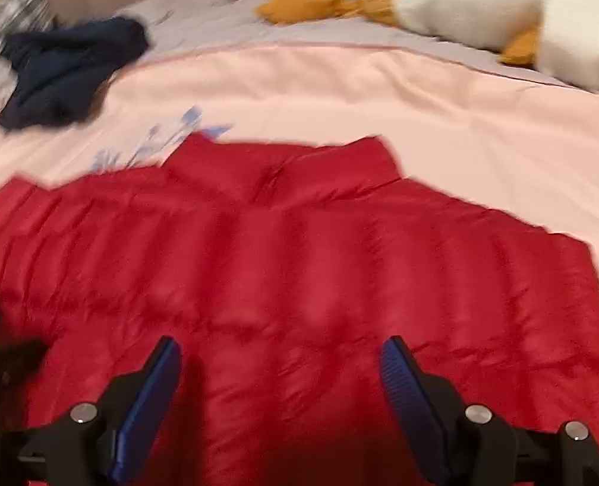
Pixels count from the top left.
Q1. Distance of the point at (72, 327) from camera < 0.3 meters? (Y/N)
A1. Y.

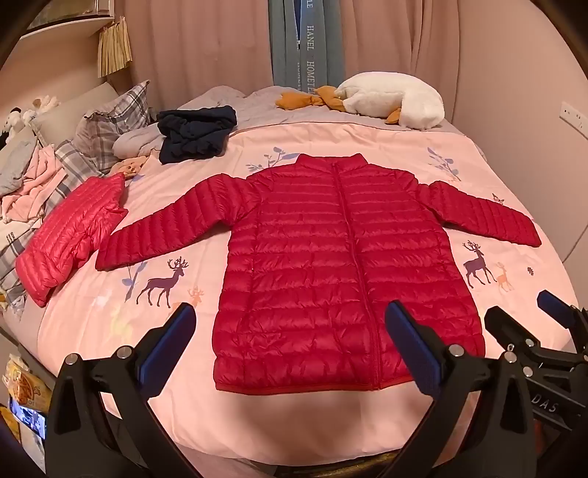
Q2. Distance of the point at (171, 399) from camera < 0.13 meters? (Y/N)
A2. N.

